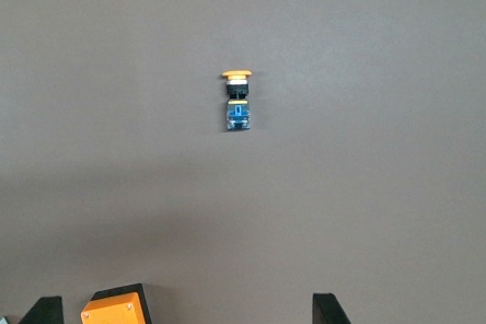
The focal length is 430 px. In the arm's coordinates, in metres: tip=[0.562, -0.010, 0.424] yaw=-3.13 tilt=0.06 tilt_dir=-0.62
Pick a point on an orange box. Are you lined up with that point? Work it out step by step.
Orange box: pixel (117, 322)
Spot straight below the gripper: (220, 166)
Offset right in the image ≈ -0.136 m
Offset up in the image ≈ -0.198 m
Image right, in the arm's axes = (cos(yaw), sin(yaw)) = (cos(-3.13), sin(-3.13)) = (-1.000, -0.012)
Image up, in the arm's axes = (-sin(yaw), cos(yaw)) = (0.012, -1.000)
Move = offset right × image right + offset up × image up = -0.136 × (-1.000, -0.012) + (-0.198) × (0.012, -1.000) = (0.134, 0.200) m
Target = tip + move = (0.562, -0.010) + (0.134, 0.200) = (0.696, 0.190) m
Distance to move = √(0.134² + 0.200²) = 0.241 m
Lined up (within 0.02 m)? 0.241 ≥ 0.02, so no
